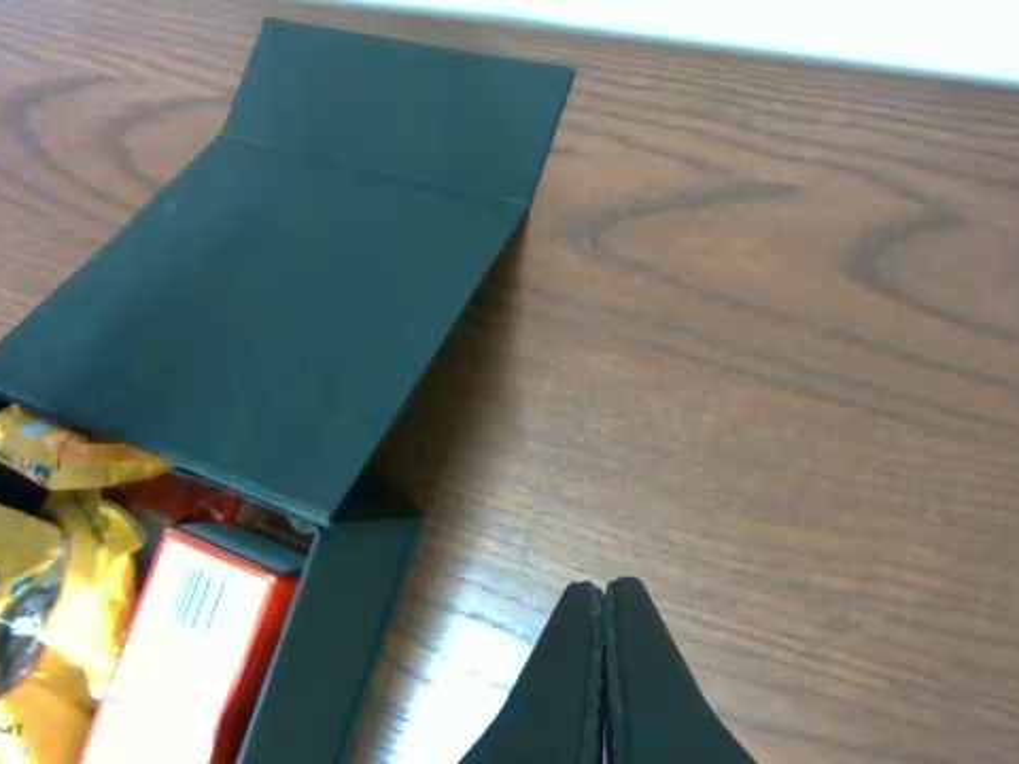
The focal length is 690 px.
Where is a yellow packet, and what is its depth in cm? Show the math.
Location: (71, 463)
Opposite edges: (50, 489), (71, 431)
Size in the image = √((71 - 50)² + (489 - 431)²) = 62 px
Real size ≈ 2.6 cm
Depth = focal length × real size / size in the image = 690 × 2.6 / 62 = 28.9 cm
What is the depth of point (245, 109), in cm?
40.0
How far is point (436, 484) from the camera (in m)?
0.34
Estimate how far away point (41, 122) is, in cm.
43.7
